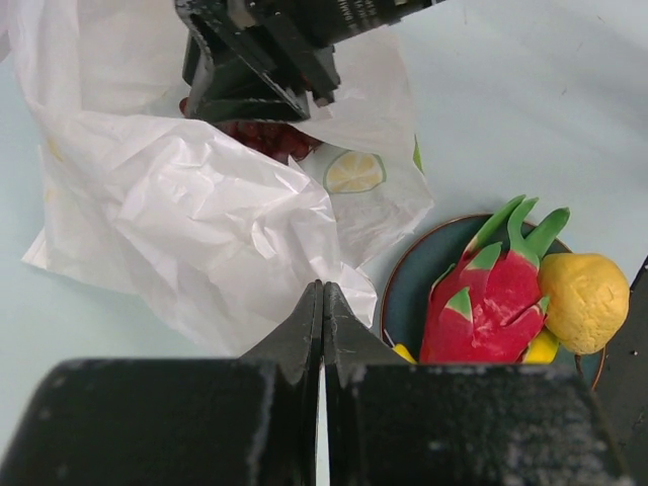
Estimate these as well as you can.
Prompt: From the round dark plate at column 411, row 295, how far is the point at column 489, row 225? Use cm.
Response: Somewhere around 9.8 centimetres.

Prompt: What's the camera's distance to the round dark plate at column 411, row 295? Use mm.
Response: Roughly 376 millimetres.

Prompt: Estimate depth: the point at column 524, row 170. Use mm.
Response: Close to 421 millimetres.

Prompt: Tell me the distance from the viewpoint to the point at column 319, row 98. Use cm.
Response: Roughly 21.6 centimetres.

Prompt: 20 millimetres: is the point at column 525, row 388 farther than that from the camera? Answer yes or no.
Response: yes

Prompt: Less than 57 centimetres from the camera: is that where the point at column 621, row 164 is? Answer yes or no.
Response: yes

